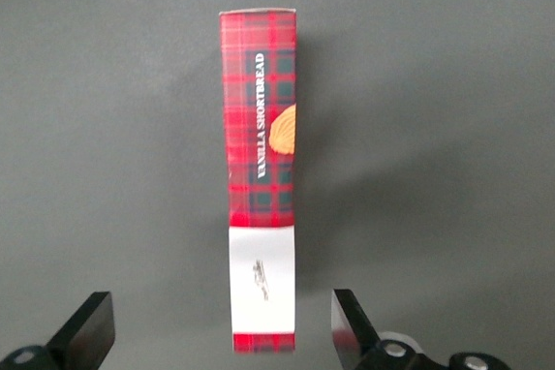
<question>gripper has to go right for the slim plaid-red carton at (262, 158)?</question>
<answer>Yes</answer>
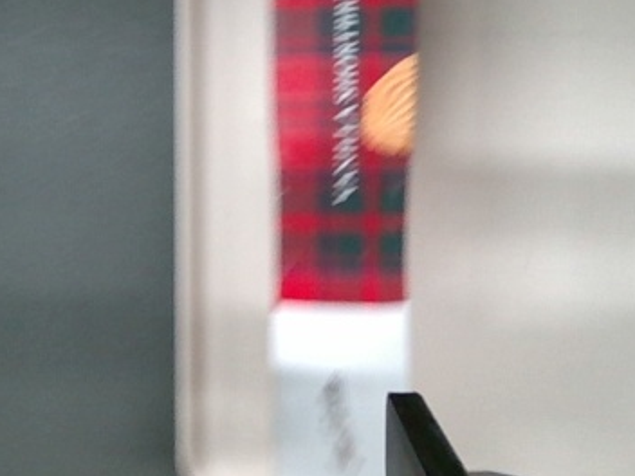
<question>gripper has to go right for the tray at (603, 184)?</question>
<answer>Yes</answer>
